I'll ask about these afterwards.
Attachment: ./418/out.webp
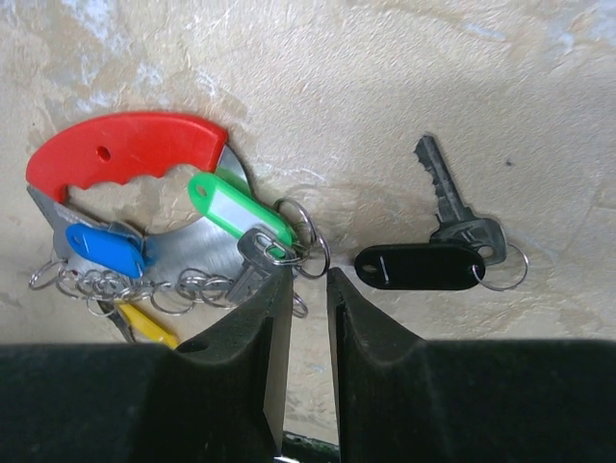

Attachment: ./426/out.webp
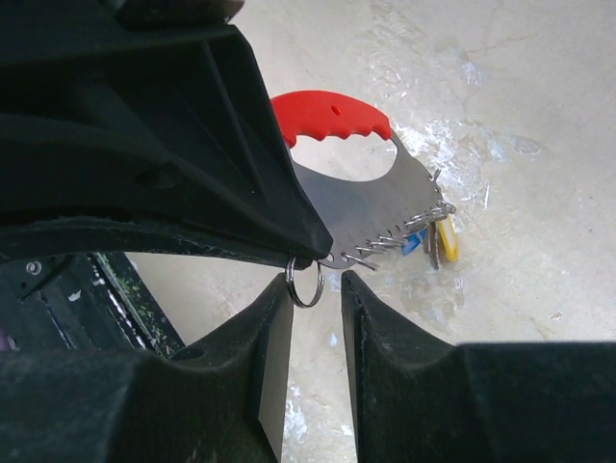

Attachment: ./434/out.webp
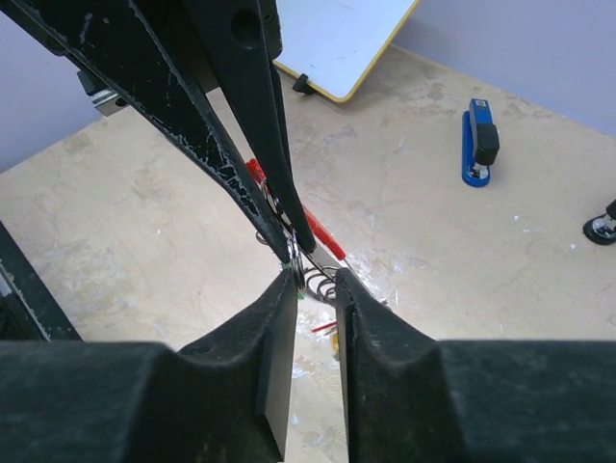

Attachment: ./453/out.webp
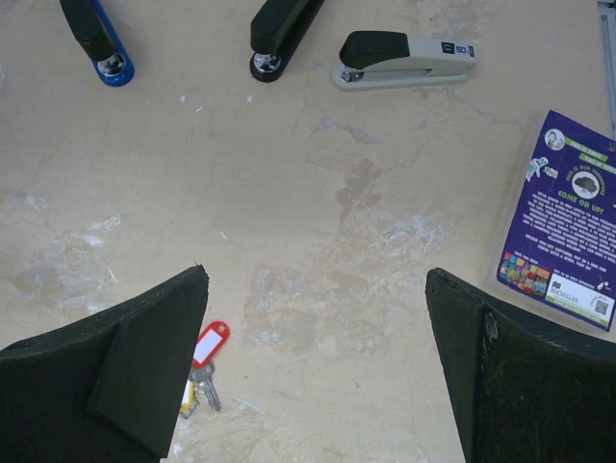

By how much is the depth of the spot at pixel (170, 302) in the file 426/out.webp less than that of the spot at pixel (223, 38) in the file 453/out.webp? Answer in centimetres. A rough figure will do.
7 cm
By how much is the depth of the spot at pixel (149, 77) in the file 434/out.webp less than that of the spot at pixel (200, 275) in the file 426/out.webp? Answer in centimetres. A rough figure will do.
25 cm
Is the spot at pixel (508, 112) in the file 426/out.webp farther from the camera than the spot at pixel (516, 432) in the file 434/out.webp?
yes
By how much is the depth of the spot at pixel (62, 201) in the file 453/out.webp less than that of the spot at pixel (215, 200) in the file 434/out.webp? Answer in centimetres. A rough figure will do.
15 cm
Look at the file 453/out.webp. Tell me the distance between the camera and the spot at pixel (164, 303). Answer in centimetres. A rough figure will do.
about 11 cm
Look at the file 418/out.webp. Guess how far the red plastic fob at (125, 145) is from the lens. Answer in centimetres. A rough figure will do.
about 15 cm
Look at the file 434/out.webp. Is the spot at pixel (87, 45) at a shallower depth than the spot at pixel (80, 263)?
yes
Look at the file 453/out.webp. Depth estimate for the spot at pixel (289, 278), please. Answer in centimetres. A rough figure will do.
about 38 cm
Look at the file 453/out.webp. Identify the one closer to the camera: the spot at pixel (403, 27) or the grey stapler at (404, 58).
the grey stapler at (404, 58)
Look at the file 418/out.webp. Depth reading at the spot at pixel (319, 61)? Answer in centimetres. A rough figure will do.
about 12 cm
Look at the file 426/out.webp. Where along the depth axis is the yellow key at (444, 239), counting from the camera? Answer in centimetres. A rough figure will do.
about 29 cm
